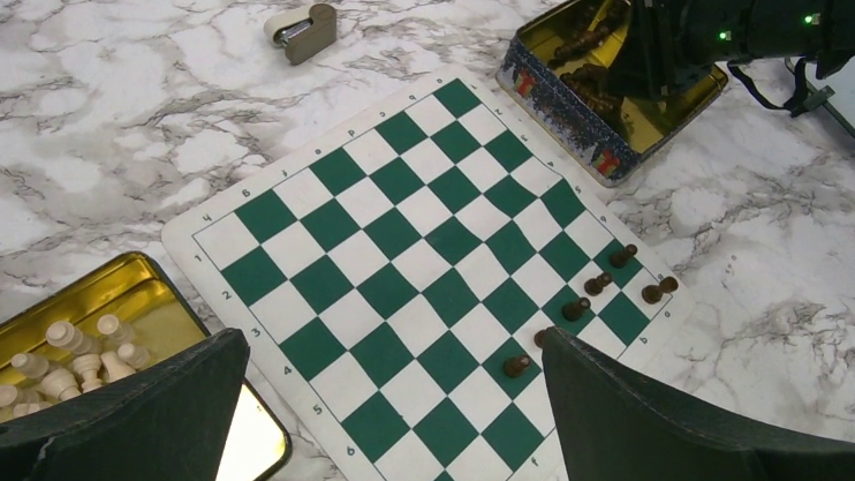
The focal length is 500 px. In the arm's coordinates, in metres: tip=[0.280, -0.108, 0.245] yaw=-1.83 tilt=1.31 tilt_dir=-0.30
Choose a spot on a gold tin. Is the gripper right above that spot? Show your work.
Gold tin: pixel (126, 290)
Where the gripper would land: (346, 437)
Gap right in the image ≈ -0.161 m
Gap up in the image ≈ 0.094 m
Image right, in the arm's axes = (cos(yaw), sin(yaw)) = (cos(-1.83), sin(-1.83)) = (-0.256, -0.967)
Image up, in the arm's axes = (-sin(yaw), cos(yaw)) = (0.967, -0.256)
Move = gap right · image right + gap up · image up = -0.161 · (-0.256, -0.967) + 0.094 · (0.967, -0.256) = (0.132, 0.132) m
New position = tip + move = (0.280, -0.108) + (0.132, 0.132) = (0.412, 0.024) m
Length of the move = √(0.132² + 0.132²) = 0.187 m
Lined up (within 0.02 m)? 0.187 ≥ 0.02, so no
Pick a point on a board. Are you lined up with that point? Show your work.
Board: pixel (403, 247)
Where the gripper would land: (346, 437)
Gap right in the image ≈ 0.039 m
Gap up in the image ≈ 0.152 m
Image right, in the arm's axes = (cos(yaw), sin(yaw)) = (cos(-1.83), sin(-1.83)) = (-0.256, -0.967)
Image up, in the arm's axes = (-sin(yaw), cos(yaw)) = (0.967, -0.256)
Move = gap right · image right + gap up · image up = 0.039 · (-0.256, -0.967) + 0.152 · (0.967, -0.256) = (0.137, -0.077) m
New position = tip + move = (0.280, -0.108) + (0.137, -0.077) = (0.417, -0.185) m
Length of the move = √(0.137² + (-0.077)²) = 0.157 m
Lined up (within 0.02 m)? 0.157 ≥ 0.02, so no
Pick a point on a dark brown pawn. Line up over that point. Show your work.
Dark brown pawn: pixel (655, 292)
Where the gripper would land: (346, 437)
Gap right in the image ≈ 0.264 m
Gap up in the image ≈ 0.126 m
Image right, in the arm's axes = (cos(yaw), sin(yaw)) = (cos(-1.83), sin(-1.83)) = (-0.256, -0.967)
Image up, in the arm's axes = (-sin(yaw), cos(yaw)) = (0.967, -0.256)
Move = gap right · image right + gap up · image up = 0.264 · (-0.256, -0.967) + 0.126 · (0.967, -0.256) = (0.054, -0.288) m
New position = tip + move = (0.280, -0.108) + (0.054, -0.288) = (0.334, -0.396) m
Length of the move = √(0.054² + (-0.288)²) = 0.293 m
Lined up to begin with (within 0.02 m)? 0.293 ≥ 0.02, so no
